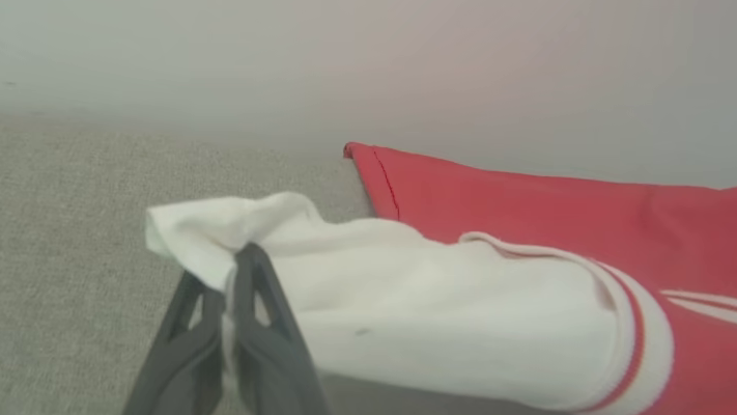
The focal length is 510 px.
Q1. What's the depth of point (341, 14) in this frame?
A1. about 421 millimetres

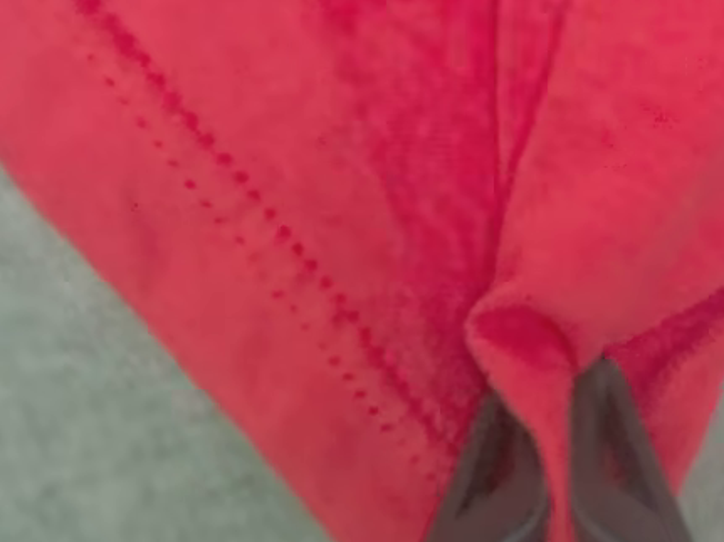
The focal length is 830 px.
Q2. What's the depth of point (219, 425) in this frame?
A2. about 110 millimetres

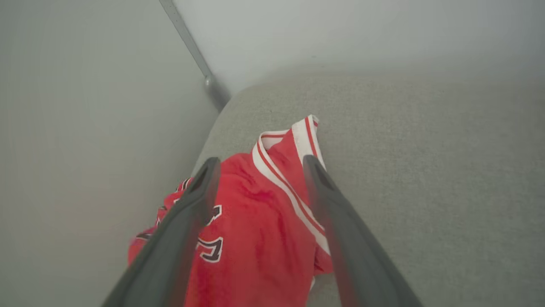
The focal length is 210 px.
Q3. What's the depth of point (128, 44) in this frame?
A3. about 342 millimetres

